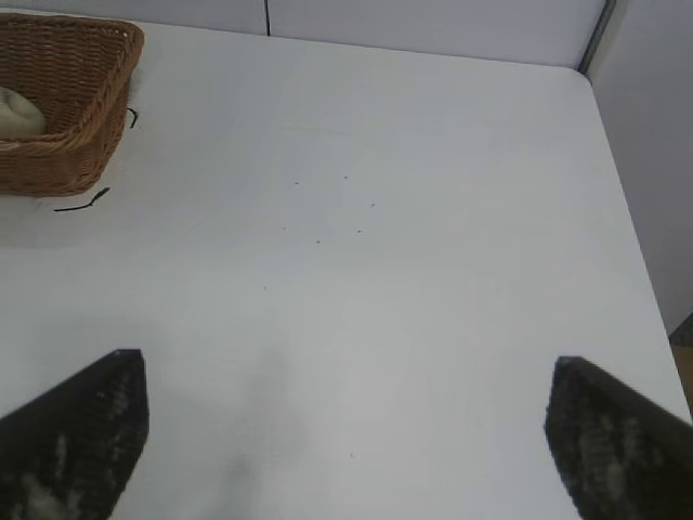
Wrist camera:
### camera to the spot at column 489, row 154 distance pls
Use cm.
58.0 centimetres

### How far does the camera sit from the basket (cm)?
44.0 centimetres

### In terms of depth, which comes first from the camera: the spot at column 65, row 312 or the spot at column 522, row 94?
the spot at column 65, row 312

